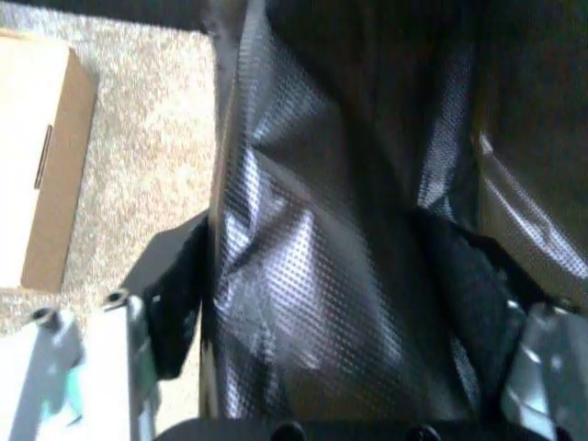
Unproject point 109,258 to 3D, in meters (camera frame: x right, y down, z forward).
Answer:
(-0.199, 0.028, 0.317)

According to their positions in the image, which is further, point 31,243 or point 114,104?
point 114,104

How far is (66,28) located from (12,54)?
0.306 ft

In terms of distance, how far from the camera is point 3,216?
0.832ft

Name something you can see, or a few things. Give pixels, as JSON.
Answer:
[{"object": "bag", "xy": [304, 258]}]

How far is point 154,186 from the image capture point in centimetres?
34.2

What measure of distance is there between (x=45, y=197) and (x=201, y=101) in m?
0.181

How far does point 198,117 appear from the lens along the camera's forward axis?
1.207 ft

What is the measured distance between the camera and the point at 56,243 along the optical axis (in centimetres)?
28.8

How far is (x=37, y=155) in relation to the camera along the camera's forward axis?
0.270 metres

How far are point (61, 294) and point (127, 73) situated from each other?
0.677 ft

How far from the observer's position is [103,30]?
365mm

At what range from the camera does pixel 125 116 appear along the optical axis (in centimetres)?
35.2

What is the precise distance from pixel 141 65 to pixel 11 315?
0.246 metres

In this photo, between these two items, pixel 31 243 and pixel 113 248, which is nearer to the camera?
pixel 31 243

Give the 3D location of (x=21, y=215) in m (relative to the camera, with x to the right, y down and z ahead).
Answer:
(-0.240, -0.006, 0.257)

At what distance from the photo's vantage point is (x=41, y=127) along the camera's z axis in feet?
0.904

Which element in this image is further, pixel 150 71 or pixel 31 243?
pixel 150 71
